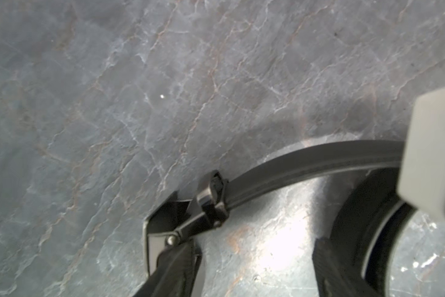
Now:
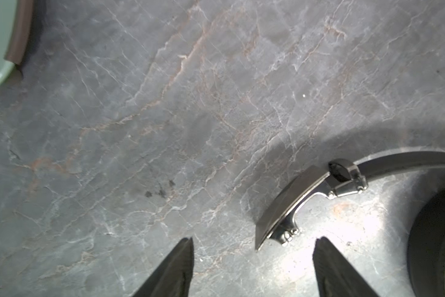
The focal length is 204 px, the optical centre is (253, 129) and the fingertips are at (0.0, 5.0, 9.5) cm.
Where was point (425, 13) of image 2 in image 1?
out of view
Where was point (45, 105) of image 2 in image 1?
out of view
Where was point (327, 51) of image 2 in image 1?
[184, 27]
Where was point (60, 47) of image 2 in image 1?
out of view
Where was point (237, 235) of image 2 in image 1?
out of view
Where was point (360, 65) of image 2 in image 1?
[233, 42]
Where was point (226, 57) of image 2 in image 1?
[31, 58]
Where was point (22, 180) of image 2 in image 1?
out of view
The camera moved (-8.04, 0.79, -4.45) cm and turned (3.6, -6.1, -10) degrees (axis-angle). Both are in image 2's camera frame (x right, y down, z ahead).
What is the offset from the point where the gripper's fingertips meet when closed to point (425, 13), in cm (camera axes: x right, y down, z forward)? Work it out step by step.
Same point in image 1: out of view, so can't triangulate
Estimated depth ≈ 17.2 cm
Right of the camera ≈ 14.5 cm
Down from the camera ≈ -9.2 cm
From the fingertips = (right, down, depth) - fingertips = (14.5, -9.2, 17.2) - (0.0, 5.0, 9.5) = (14.5, -14.2, 7.7) cm
Between the fingers? no
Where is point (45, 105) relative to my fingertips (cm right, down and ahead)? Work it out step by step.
Same point in image 1: out of view, so can't triangulate
Estimated depth ≈ 17.5 cm
Right of the camera = (x - centre x) * depth / focal length = (45 - 253) * 17.5 / 204 = -17.8 cm
Down from the camera = (y - centre y) * depth / focal length = (105 - 129) * 17.5 / 204 = -2.1 cm
From the fingertips = (right, down, depth) - fingertips = (-17.8, -2.1, 17.5) - (0.0, 5.0, 9.5) = (-17.8, -7.1, 8.0) cm
Between the fingers? no
